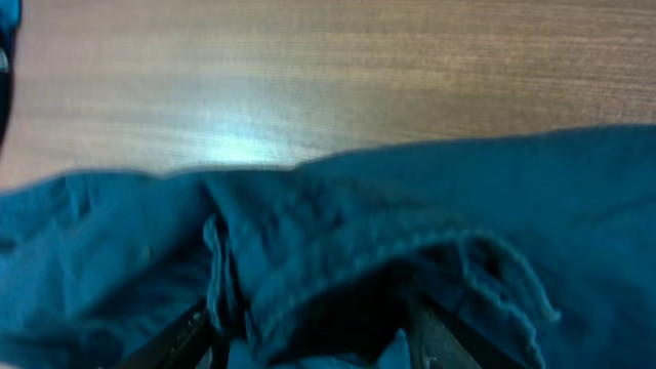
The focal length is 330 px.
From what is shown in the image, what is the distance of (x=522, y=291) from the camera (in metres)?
0.172

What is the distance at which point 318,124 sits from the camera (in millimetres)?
245

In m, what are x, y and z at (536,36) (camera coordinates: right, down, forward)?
(0.130, -0.090, 0.202)

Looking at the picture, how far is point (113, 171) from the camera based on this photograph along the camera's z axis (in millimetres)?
311

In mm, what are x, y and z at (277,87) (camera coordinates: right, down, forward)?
(-38, -76, 264)

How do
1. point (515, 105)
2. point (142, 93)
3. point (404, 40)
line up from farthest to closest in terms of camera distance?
point (142, 93)
point (404, 40)
point (515, 105)

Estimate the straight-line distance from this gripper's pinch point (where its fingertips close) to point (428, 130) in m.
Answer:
0.154

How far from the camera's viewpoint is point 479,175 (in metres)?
0.198

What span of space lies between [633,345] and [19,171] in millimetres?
540

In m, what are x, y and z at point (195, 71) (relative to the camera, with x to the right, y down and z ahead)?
(-0.117, -0.102, 0.300)

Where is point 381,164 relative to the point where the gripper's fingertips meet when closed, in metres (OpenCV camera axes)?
(0.038, -0.047, 0.124)

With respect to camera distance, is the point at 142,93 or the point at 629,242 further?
the point at 142,93

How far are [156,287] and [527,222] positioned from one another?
248 mm

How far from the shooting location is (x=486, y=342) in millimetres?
63

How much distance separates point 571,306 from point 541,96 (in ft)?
0.387

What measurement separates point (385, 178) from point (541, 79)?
0.358ft

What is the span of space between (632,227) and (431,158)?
0.353ft

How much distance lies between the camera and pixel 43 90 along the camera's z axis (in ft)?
1.252

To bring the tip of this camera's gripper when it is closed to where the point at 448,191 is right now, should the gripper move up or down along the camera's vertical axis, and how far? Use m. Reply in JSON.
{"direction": "up", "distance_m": 0.030}

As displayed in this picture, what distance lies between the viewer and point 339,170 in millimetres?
227

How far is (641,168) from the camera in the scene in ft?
0.563

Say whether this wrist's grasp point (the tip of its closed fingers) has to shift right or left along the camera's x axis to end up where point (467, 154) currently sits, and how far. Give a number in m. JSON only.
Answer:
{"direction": "right", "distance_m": 0.088}

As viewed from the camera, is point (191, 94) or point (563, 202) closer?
point (563, 202)

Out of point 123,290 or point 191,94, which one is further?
point 191,94

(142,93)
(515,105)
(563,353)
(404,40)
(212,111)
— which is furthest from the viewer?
(142,93)

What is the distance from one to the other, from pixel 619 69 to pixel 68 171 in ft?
1.499

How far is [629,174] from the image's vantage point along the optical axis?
173mm
